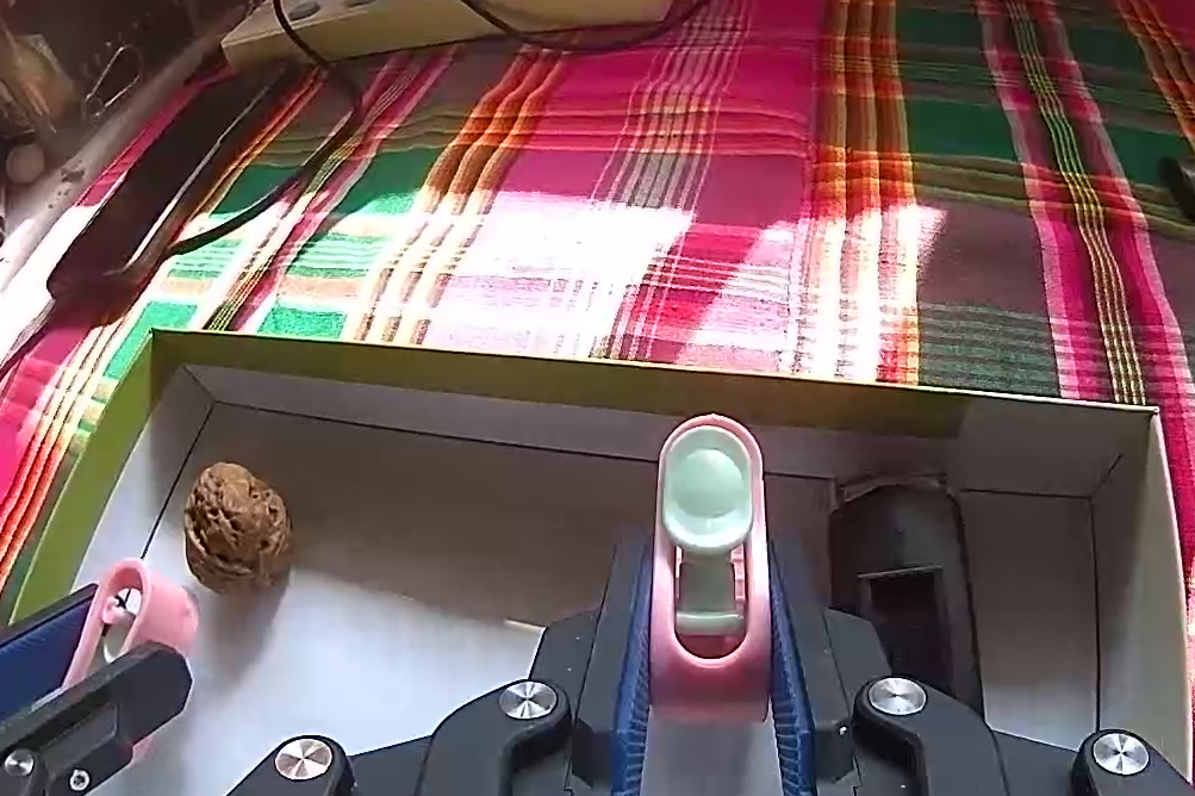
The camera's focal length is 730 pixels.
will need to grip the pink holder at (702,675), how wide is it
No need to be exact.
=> 2 cm
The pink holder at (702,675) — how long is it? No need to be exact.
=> 5 cm
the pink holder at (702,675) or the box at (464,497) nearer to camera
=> The pink holder
